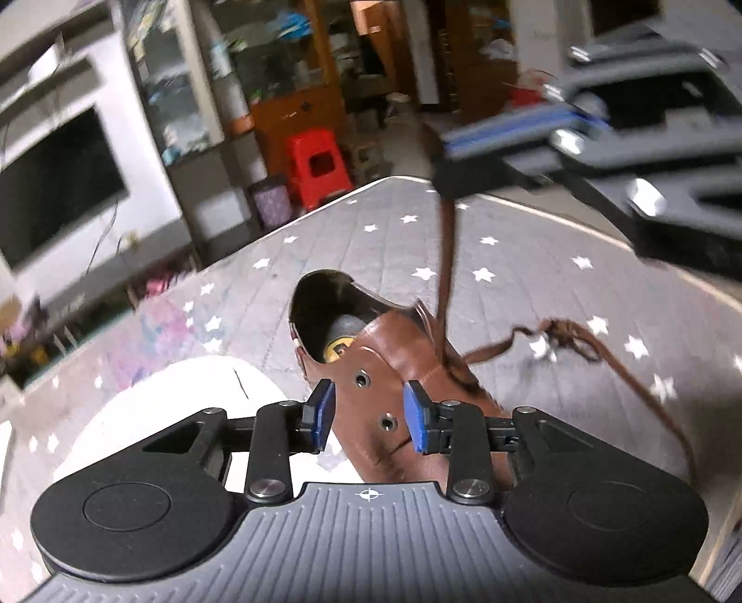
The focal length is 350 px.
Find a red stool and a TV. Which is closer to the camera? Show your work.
Red stool: at (318, 168), depth ≈ 208.2 cm
TV: at (86, 174), depth ≈ 143.1 cm
Comparison: 143.1 < 208.2
Closer to the camera: TV
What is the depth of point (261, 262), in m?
0.487
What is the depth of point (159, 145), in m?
1.410
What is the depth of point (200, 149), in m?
1.598
